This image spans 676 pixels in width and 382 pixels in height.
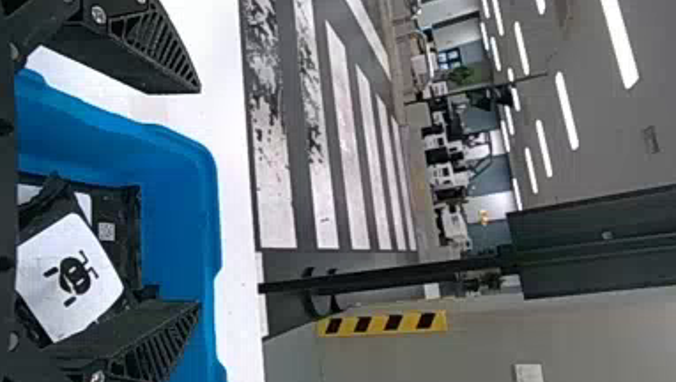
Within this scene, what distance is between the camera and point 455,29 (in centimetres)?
784.4

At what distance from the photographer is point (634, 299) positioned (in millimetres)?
1889

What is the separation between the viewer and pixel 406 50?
7.109 meters

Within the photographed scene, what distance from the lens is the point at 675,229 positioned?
1.298 metres

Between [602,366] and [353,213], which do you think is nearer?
[602,366]

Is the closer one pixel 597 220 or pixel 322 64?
pixel 597 220

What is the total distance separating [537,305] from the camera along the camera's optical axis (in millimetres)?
2039

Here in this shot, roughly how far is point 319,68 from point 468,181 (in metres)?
4.839

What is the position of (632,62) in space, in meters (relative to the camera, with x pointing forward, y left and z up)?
(3.452, -2.661, 1.162)

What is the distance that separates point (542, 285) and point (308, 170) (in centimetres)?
170.9

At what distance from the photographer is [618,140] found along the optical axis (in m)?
3.853

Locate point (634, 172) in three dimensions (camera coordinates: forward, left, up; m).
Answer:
(3.615, -2.812, 0.177)

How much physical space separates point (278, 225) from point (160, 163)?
6.136ft

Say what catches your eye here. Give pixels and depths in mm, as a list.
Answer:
- small square code (105, 230): 302 mm
- broad white label (46, 259): 222 mm

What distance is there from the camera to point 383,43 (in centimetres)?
641.4

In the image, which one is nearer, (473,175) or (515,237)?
(515,237)

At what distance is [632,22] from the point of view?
3.388m

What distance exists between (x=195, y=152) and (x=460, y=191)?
291.20 inches
